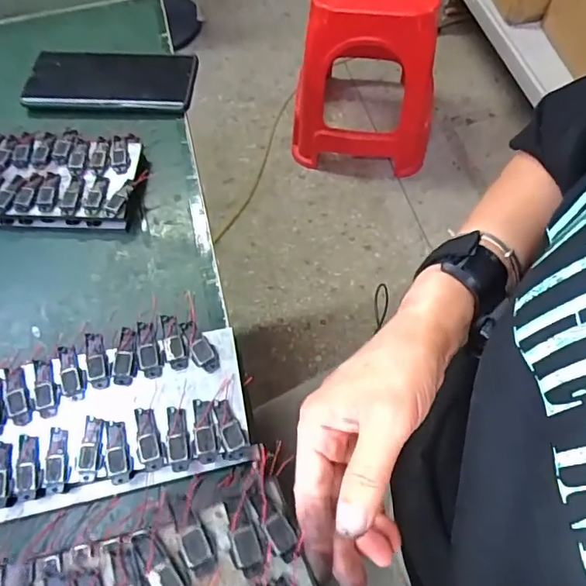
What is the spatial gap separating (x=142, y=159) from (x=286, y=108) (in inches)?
41.67

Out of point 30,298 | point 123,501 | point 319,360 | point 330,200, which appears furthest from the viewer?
point 330,200

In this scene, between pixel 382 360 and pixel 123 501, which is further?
pixel 123 501

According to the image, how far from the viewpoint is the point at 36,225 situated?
0.409 m

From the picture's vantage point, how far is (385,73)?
1490 millimetres

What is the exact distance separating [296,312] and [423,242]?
36.3cm

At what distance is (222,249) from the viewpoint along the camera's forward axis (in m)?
1.238

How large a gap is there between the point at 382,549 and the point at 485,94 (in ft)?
4.843

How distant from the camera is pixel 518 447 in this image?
0.738ft

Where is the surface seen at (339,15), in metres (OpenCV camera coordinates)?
(0.093, -0.560, 0.987)

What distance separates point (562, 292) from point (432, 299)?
3.20 inches

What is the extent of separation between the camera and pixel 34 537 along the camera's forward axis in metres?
0.304

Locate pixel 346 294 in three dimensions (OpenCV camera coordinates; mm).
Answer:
(129, 3, 1173)

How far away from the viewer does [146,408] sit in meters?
0.321

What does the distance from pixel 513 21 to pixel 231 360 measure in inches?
50.99

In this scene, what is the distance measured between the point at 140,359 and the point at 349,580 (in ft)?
0.610

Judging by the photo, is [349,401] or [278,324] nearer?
[349,401]

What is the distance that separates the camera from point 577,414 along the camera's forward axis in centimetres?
20.0

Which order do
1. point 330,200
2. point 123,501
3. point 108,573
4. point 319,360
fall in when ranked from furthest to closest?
1. point 330,200
2. point 319,360
3. point 123,501
4. point 108,573

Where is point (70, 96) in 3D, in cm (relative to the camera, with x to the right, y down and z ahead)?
(-21.1, -18.6, 46.3)

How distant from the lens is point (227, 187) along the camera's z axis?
1.294 metres

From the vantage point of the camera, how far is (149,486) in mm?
318

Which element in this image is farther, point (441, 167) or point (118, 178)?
point (441, 167)
